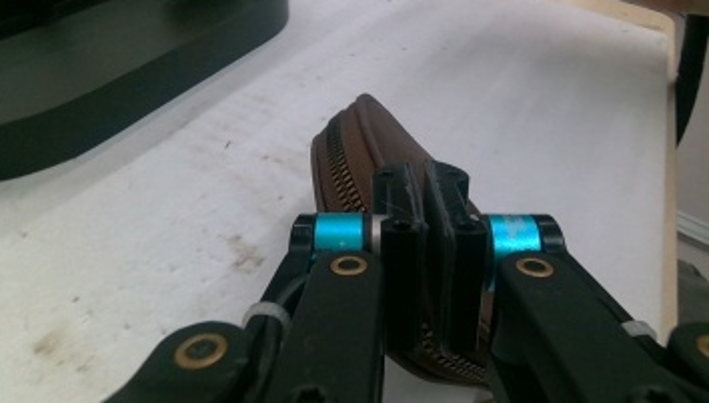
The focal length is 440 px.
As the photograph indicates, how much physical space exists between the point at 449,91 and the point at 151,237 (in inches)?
8.13

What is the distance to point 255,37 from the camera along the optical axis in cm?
31.0

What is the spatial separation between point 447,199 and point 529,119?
21.9cm

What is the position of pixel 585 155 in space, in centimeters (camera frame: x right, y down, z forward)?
(14.4, -2.9, 26.1)

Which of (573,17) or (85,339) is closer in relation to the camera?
(85,339)

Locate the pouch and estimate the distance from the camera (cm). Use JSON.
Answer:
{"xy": [375, 155], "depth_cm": 15.0}

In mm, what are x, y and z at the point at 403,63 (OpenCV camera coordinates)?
(37, -102, 319)

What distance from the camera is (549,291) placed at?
2.63 inches

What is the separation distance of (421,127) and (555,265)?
20.3 centimetres

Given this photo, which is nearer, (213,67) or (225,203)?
(225,203)

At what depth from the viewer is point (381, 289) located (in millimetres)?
69

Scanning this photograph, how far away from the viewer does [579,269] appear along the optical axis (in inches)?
3.08

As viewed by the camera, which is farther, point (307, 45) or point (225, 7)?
point (225, 7)

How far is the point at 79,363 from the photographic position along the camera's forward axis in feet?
0.53

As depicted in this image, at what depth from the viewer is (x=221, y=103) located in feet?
0.89

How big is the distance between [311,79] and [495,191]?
5.68 inches

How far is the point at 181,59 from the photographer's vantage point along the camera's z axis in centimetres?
26.0

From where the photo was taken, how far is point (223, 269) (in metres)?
0.19
